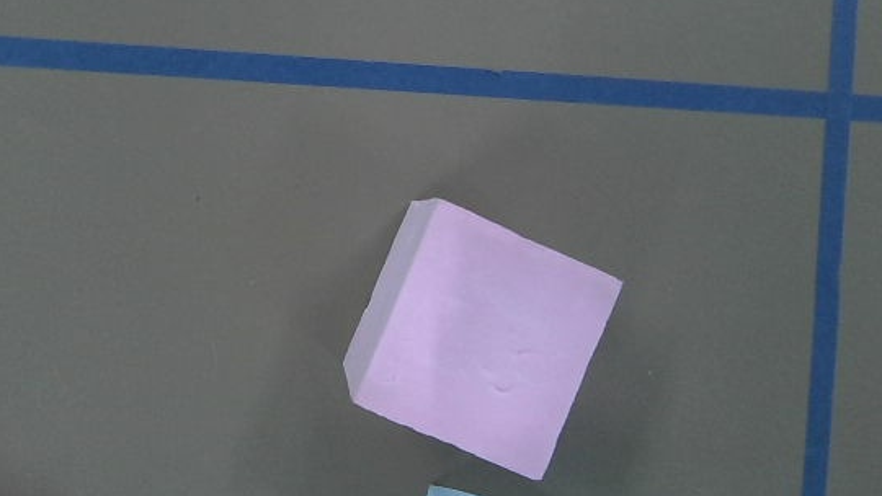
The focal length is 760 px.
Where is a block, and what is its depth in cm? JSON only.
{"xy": [482, 322], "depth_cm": 21.6}
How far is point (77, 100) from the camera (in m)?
0.259
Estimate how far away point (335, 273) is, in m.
0.269
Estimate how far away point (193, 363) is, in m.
0.265
